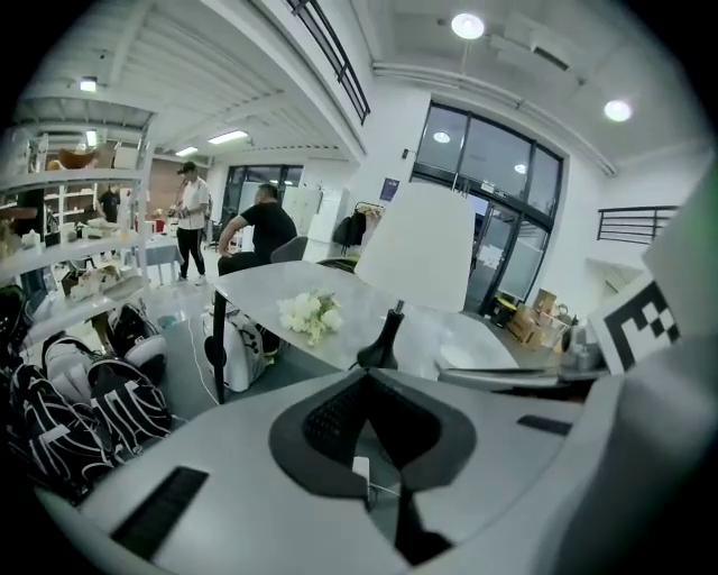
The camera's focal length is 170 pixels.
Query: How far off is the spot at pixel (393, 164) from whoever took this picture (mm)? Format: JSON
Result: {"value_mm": 2968}
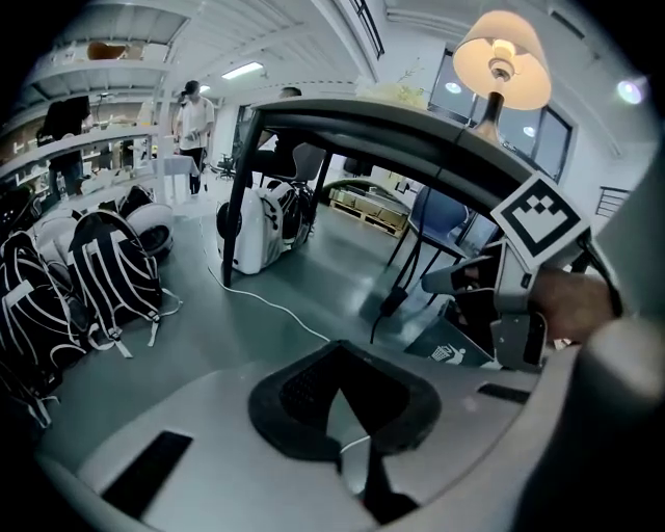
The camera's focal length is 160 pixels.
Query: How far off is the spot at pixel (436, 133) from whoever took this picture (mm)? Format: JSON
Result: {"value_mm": 199}
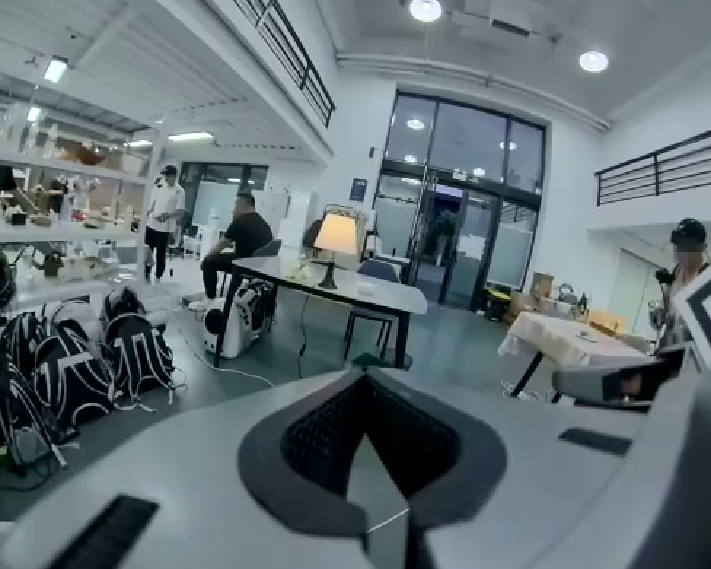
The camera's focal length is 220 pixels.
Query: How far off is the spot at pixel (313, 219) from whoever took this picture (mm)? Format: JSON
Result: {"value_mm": 4191}
